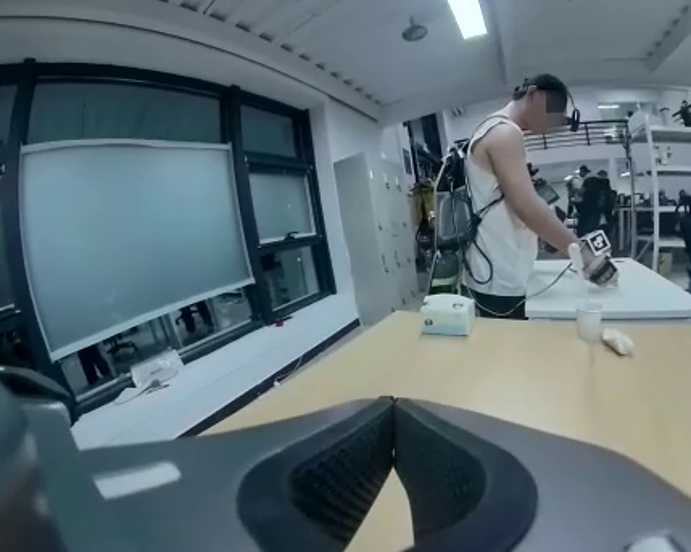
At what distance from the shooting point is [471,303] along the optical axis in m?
0.584

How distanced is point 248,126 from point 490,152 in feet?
7.724

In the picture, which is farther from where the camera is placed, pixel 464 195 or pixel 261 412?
pixel 464 195

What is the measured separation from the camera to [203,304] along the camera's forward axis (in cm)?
193.4

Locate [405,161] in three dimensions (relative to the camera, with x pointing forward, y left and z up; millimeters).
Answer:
(4006, -1001, 2052)

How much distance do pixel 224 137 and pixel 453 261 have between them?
224.0cm

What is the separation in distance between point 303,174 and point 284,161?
1.082 ft

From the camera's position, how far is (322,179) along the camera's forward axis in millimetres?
2653

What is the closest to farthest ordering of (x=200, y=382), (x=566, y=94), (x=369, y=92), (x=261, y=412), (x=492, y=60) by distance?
(x=261, y=412) < (x=566, y=94) < (x=200, y=382) < (x=492, y=60) < (x=369, y=92)

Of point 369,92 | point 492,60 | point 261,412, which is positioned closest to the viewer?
point 261,412

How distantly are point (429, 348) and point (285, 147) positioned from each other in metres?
2.697

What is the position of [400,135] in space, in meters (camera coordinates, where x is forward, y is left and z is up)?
(3.895, -0.887, 2.499)

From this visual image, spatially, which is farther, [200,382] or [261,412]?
[200,382]

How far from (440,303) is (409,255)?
7.954 feet

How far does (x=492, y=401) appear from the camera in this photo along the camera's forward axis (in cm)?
33.1

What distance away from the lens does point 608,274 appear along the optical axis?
511mm

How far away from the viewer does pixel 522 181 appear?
0.590 meters

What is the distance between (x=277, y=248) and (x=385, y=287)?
1148 millimetres

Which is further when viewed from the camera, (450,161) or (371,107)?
(371,107)

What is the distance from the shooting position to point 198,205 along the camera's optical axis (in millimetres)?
1820

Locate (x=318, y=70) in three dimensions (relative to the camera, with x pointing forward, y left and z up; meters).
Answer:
(2.195, 0.387, 2.190)

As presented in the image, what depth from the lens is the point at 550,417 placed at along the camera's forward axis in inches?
9.87

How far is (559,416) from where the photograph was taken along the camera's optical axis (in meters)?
0.245
